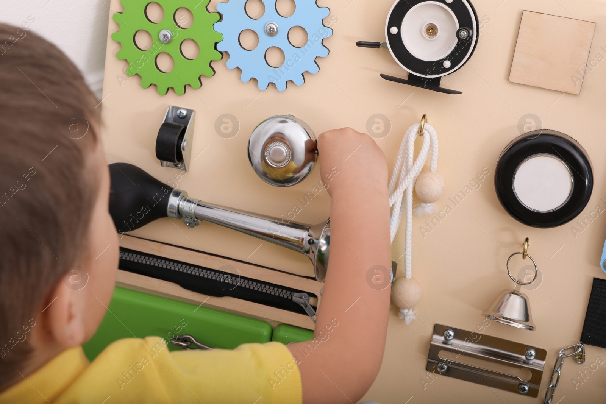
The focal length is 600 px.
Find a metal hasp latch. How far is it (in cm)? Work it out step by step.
Position in the image: (486, 360)
Endpoints: (430, 346), (542, 375)
Size in the image = √((542 − 430)² + (375 − 346)²) = 116 px
Real size ≈ 9.4 cm
Depth = focal length × real size / size in the image = 600 × 9.4 / 116 = 48.6 cm
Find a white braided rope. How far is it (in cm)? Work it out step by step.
Position in the image: (407, 183)
Endpoints: (405, 276), (418, 124)
Size in the image = √((418 − 405)² + (276 − 124)²) = 153 px
Real size ≈ 12.0 cm
Depth = focal length × real size / size in the image = 600 × 12.0 / 153 = 47.1 cm
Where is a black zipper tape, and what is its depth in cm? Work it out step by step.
Position in the image: (211, 281)
Endpoints: (121, 258), (315, 307)
Size in the image = √((315 − 121)² + (307 − 258)²) = 200 px
Real size ≈ 17.4 cm
Depth = focal length × real size / size in the image = 600 × 17.4 / 200 = 52.2 cm
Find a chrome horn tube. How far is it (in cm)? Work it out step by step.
Position in the image: (257, 227)
Endpoints: (169, 200), (328, 249)
Size in the image = √((328 − 169)² + (249 − 200)²) = 166 px
Real size ≈ 13.5 cm
Depth = focal length × real size / size in the image = 600 × 13.5 / 166 = 48.8 cm
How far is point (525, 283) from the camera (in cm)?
46.7
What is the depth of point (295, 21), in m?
0.48
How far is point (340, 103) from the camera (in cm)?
48.8
